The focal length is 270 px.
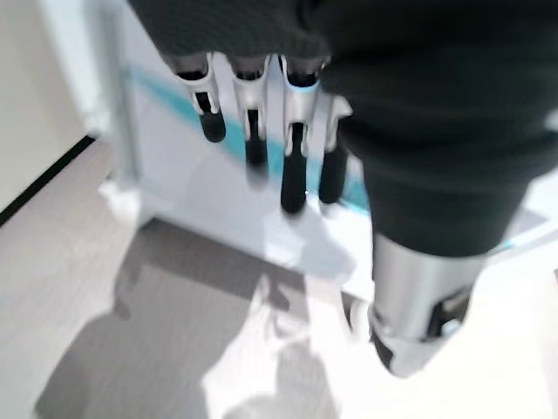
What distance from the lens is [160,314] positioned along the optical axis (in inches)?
20.62

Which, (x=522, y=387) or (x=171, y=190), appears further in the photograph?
(x=522, y=387)

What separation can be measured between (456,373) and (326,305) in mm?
348

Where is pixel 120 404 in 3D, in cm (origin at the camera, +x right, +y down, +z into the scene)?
(-25.3, 28.5, 44.2)

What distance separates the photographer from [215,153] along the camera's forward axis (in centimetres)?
33.7

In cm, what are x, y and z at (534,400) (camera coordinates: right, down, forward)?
(66.3, 43.5, 68.7)

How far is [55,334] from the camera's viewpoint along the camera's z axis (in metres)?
0.461

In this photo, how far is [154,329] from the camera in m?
0.509

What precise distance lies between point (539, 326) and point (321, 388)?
2.463 feet

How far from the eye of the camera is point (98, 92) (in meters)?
0.337

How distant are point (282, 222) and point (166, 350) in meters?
0.331

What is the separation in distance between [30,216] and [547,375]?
1.317m

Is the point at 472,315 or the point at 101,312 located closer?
the point at 101,312

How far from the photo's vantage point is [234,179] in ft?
1.185

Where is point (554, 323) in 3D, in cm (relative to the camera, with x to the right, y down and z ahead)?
(86.8, 29.0, 83.9)

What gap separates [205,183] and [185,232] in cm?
25.0

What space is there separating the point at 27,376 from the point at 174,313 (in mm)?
230

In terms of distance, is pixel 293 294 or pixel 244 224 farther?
pixel 293 294

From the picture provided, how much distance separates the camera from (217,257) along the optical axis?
23.74 inches

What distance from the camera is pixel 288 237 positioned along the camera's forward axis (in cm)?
41.9

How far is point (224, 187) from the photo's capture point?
0.379m
